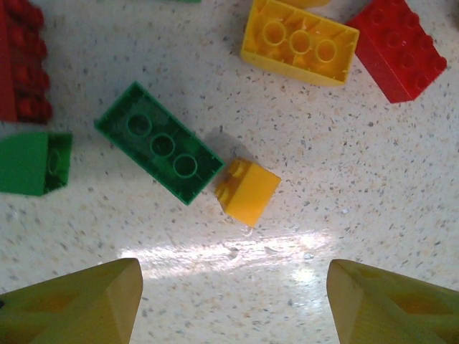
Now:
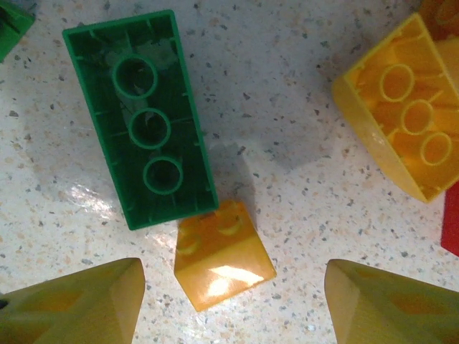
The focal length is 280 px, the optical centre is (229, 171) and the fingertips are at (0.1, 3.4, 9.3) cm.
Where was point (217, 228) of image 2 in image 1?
[232, 175]
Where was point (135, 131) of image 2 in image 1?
[156, 152]
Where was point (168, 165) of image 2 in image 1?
[184, 158]
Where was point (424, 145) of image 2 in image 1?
[316, 53]
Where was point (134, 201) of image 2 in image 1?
[180, 190]
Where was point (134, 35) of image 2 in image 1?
[125, 106]
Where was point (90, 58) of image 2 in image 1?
[111, 132]
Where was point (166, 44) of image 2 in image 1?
[142, 99]
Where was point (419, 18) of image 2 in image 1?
out of view
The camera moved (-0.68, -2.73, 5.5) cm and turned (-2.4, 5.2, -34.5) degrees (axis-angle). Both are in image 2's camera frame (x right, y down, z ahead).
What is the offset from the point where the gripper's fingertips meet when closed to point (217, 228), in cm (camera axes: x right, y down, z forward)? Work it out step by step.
Match in image 1: (232, 175)
Lens distortion: small
With the camera's turn undone = (232, 175) rotated by (2.4, -5.2, 34.5) degrees = (209, 158)
Disparity in y = 158 − 228 = -70 px
Pixels from centre = 158 − 171 = -13 px
Depth = (focal length × move down − pixels from centre × move ahead) ÷ disparity = (280 × (-2.73) − (-13) × 5.5) ÷ (-70) = (-764.4 − (-71.5)) ÷ (-70) = -692.9 ÷ (-70) = 9.9 cm
Right of the camera = (x − centre x) × depth ÷ focal length = (217 − 229) × 9.9 ÷ 280 = -0.4 cm
Down from the camera = (y − centre y) × depth ÷ focal length = (228 − 171) × 9.9 ÷ 280 = 2.0 cm
Offset = (right, down, depth) − fingertips = (-0.4, 2.0, 9.9) − (0.1, 3.4, 9.3) = (-0.5, -1.4, 0.6) cm
Between the fingers? maybe
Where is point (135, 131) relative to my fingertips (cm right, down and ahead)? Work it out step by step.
Match in image 1: (156, 152)
Lens distortion: small
With the camera's turn undone = (156, 152) rotated by (2.4, -5.2, 34.5) degrees = (157, 93)
Disparity in y = 93 − 131 = -38 px
Pixels from centre = 93 − 171 = -78 px
Depth = (focal length × move down − pixels from centre × move ahead) ÷ disparity = (280 × (-2.73) − (-78) × 5.5) ÷ (-38) = (-764.4 − (-429)) ÷ (-38) = -335.4 ÷ (-38) = 8.8 cm
Right of the camera = (x − centre x) × depth ÷ focal length = (135 − 229) × 8.8 ÷ 280 = -3.0 cm
Down from the camera = (y − centre y) × depth ÷ focal length = (131 − 171) × 8.8 ÷ 280 = -1.3 cm
Offset = (right, down, depth) − fingertips = (-3.0, -1.3, 8.8) − (0.1, 3.4, 9.3) = (-3.1, -4.7, -0.5) cm
Between the fingers? no
